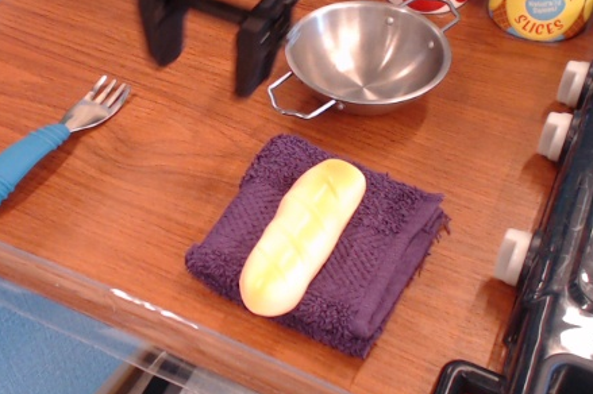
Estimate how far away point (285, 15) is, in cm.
41.3
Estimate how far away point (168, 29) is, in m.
0.458
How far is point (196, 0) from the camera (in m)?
0.433
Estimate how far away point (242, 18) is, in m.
0.425
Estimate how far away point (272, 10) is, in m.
0.412
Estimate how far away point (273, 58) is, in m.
0.447
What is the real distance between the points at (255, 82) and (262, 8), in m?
0.042
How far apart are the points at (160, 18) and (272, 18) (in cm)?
6.8
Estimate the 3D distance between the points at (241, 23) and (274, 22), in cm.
1.7
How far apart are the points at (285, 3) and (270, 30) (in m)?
0.017
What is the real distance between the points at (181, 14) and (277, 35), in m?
0.073
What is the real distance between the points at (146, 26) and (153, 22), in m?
0.006
